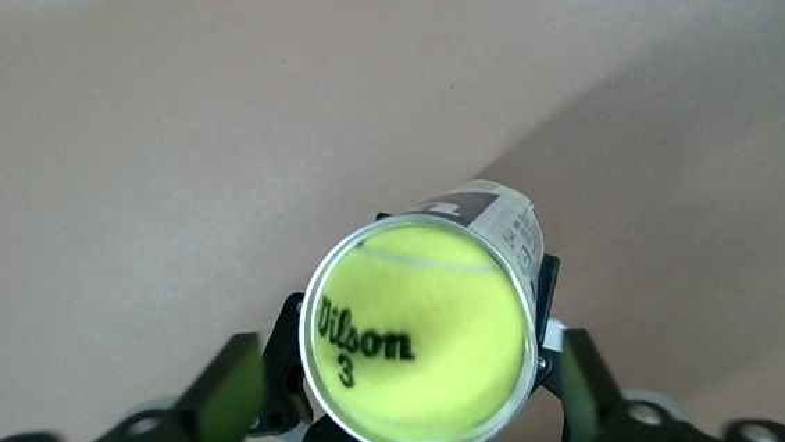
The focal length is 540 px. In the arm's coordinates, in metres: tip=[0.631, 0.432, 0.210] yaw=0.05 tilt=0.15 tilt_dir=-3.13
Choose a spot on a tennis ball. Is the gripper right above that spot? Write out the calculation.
Tennis ball: at (417, 348)
Where the gripper would land: (412, 342)
Offset right in the picture ≈ 0.003 m
Offset up in the picture ≈ 0.000 m
Picture right, in the arm's axes = (cos(yaw), sin(yaw)) = (cos(0.05), sin(0.05)) = (0.999, 0.050)
Picture up, in the arm's axes = (-sin(yaw), cos(yaw)) = (-0.050, 0.999)
Move = offset right × picture right + offset up × picture up = 0.003 × (0.999, 0.050) + 0.000 × (-0.050, 0.999) = (0.003, 0.000) m
New position = tip + move = (0.631, 0.432) + (0.003, 0.000) = (0.634, 0.432) m
Length of the move = √(0.003² + 0.000²) = 0.003 m
Lined up (within 0.02 m)? 0.003 < 0.02, so yes
